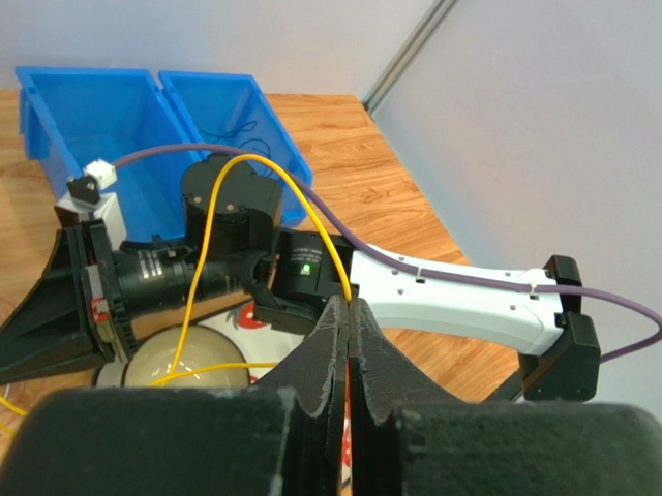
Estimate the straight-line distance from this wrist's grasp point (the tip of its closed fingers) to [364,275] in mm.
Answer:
214

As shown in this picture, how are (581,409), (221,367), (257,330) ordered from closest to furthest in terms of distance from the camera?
(581,409) → (221,367) → (257,330)

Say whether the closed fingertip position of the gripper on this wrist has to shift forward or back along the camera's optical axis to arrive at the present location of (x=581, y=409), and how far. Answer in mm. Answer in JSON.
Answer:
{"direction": "back", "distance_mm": 118}

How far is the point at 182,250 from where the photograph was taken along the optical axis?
351 millimetres

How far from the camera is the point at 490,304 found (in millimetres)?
358

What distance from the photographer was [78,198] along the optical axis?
1.248ft

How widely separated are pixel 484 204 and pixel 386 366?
91.6 centimetres

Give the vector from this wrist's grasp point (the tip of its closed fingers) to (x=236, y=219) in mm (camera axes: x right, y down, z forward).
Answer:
(-70, -39, 161)

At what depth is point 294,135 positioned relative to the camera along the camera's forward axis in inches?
34.41

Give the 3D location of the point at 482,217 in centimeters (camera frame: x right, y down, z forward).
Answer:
(32.6, -6.6, 94.6)

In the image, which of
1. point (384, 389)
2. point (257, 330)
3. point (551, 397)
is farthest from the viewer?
point (257, 330)

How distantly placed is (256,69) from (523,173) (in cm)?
54.9

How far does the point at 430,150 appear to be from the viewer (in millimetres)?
1012

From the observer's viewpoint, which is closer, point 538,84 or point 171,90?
point 171,90

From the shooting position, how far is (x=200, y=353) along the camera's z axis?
50.6cm

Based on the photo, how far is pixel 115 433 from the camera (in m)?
0.03

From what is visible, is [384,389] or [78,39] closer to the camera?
[384,389]

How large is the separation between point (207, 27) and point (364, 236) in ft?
1.39

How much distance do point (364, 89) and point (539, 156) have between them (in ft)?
1.45

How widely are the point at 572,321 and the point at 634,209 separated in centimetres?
52.1

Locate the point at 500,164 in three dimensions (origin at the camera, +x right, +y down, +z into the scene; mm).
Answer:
(346, -170, 897)

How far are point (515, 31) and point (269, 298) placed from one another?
0.77m

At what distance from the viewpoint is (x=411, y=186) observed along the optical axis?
98.2 cm

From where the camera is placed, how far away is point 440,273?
368 millimetres

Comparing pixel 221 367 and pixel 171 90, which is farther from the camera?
pixel 171 90

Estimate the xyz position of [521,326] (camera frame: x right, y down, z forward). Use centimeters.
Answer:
(15.6, 6.4, 35.7)

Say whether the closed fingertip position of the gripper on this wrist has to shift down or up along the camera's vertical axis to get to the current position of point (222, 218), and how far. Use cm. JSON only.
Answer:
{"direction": "up", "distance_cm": 4.0}
